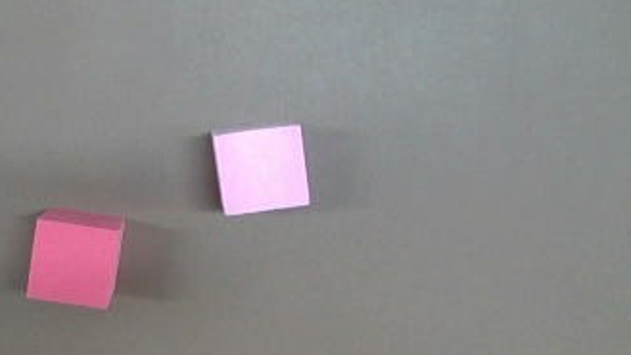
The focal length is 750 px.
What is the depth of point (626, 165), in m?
0.601
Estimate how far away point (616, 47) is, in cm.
58.8
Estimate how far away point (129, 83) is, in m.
0.584
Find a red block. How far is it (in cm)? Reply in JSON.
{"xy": [75, 256], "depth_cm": 53.8}
